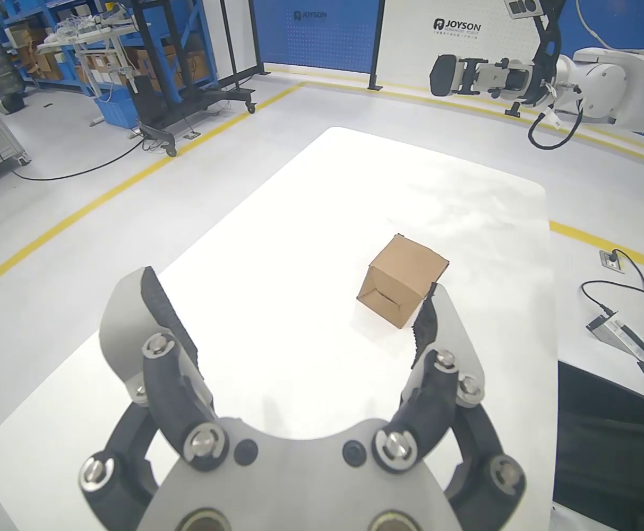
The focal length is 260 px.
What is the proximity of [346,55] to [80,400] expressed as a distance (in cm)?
356.5

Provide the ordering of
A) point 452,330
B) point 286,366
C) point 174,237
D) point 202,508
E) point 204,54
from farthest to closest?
point 204,54, point 174,237, point 286,366, point 452,330, point 202,508

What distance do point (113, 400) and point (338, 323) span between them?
299 mm

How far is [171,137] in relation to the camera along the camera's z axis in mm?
1814

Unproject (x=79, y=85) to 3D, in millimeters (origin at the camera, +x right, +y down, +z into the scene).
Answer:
(-3137, -2372, 2885)

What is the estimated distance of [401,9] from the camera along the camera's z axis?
2.297m

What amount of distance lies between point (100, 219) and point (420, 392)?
1909mm

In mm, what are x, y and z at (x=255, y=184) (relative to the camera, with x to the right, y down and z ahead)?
(-439, -530, 1652)

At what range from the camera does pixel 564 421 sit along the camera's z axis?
0.574m

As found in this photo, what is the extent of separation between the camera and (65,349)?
880mm

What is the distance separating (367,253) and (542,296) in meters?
0.299

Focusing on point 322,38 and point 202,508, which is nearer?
point 202,508

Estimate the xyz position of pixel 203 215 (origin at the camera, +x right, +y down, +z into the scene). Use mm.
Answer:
(-688, -291, 1434)

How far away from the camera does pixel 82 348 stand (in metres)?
0.302

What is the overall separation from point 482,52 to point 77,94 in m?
4.878

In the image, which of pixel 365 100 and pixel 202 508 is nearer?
pixel 202 508

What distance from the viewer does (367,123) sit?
231.4 centimetres

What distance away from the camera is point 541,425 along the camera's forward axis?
296 millimetres

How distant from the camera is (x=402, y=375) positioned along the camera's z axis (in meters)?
0.325

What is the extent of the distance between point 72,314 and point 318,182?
122.1 cm

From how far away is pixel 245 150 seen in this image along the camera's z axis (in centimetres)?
195.0

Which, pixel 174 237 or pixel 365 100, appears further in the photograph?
pixel 365 100

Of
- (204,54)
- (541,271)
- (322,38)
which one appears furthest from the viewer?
(322,38)
